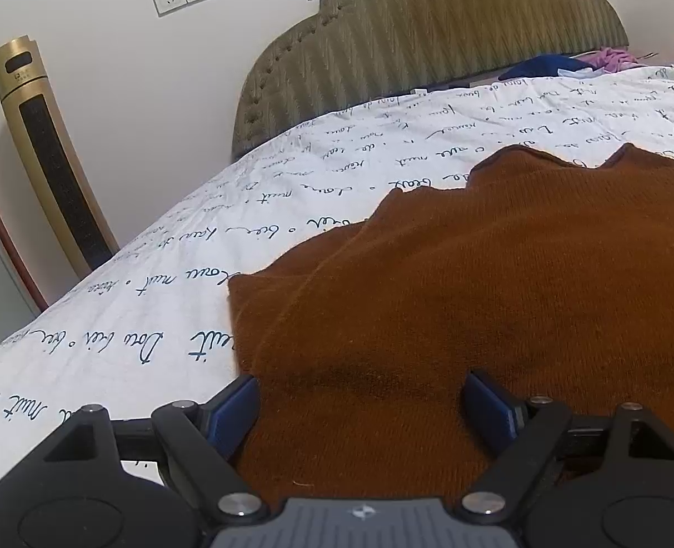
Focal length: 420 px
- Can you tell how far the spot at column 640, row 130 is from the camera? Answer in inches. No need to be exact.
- 14 inches.
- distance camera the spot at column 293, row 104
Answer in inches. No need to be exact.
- 45 inches.
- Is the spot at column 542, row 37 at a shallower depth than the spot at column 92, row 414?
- No.
